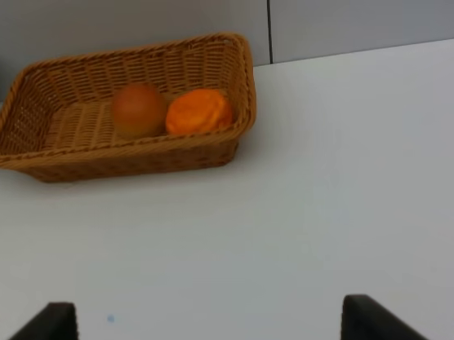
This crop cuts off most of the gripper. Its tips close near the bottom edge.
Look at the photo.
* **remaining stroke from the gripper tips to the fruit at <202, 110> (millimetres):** 412
